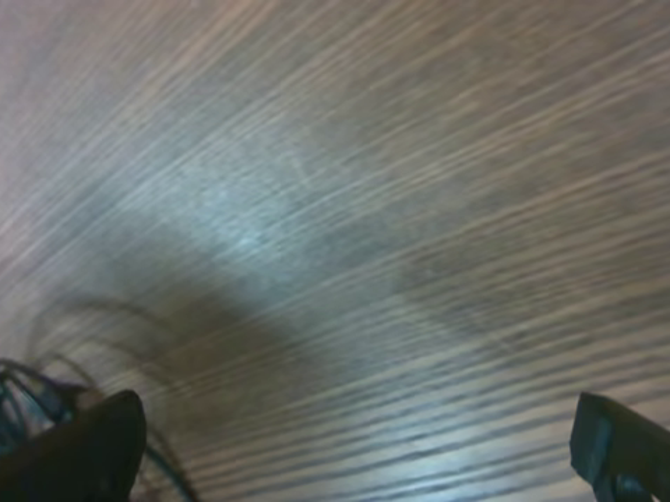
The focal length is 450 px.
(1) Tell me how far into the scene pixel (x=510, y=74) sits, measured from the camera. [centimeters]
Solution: Approx. 11.1cm.
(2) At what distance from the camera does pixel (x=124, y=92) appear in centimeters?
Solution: Approx. 17.7cm.
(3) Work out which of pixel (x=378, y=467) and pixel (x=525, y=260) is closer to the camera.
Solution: Pixel (x=525, y=260).
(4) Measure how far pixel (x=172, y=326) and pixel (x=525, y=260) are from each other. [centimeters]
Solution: Approx. 14.0cm.
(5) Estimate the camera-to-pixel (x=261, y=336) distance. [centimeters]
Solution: Approx. 16.7cm.
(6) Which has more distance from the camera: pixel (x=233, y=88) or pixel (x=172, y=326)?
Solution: Pixel (x=172, y=326).
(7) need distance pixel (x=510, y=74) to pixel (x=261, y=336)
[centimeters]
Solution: Approx. 11.8cm.
